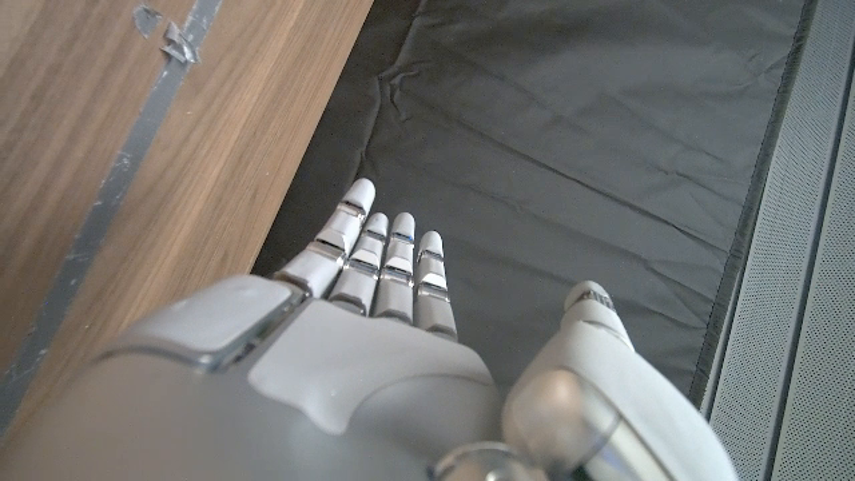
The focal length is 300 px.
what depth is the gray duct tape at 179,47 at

It's roughly 20.4cm from the lens.

